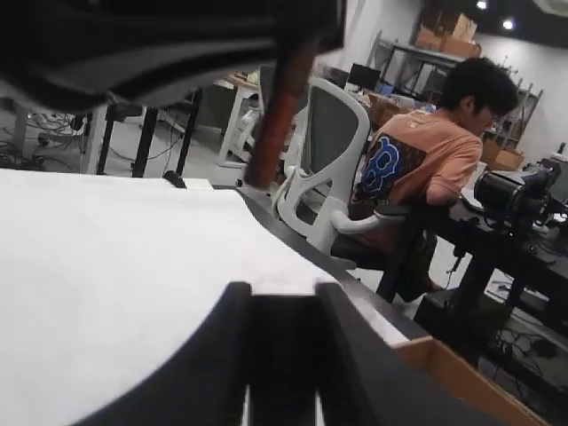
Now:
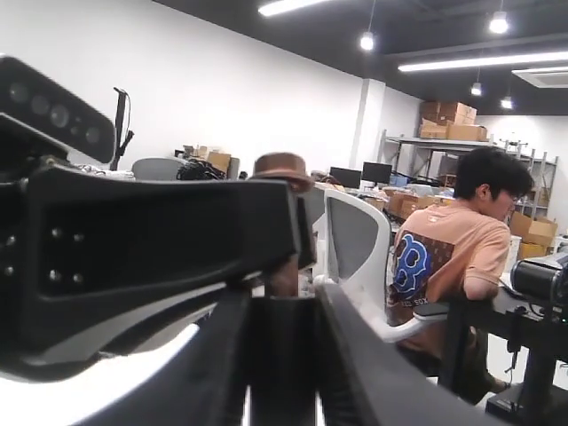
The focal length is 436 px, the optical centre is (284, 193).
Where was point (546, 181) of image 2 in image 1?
[524, 114]
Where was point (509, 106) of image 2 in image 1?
[510, 27]
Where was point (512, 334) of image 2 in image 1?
[462, 237]
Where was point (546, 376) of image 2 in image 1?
[480, 283]
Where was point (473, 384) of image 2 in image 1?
[412, 284]
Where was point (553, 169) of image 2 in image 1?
[534, 102]
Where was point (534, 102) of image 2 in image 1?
[535, 28]
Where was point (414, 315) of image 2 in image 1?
[375, 213]
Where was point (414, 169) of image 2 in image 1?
[402, 80]
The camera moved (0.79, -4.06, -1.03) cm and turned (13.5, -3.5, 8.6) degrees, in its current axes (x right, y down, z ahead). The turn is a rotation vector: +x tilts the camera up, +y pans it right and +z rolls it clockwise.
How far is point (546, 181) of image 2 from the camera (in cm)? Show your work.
Same point in image 1: (524, 114)
Lens distortion: small
With the camera's turn undone = (524, 114) rotated by (-13.5, 3.5, -8.6) degrees = (546, 179)
Parallax in y = 179 - 181 = -2 px, too small to triangulate
Depth: about 591.6 cm
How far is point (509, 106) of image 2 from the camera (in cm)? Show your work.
Same point in image 1: (510, 27)
Lens distortion: small
With the camera's turn undone = (510, 27) rotated by (-13.5, 3.5, -8.6) degrees = (509, 101)
Parallax in y = 101 - 106 = -5 px, too small to triangulate
Depth: about 624.5 cm
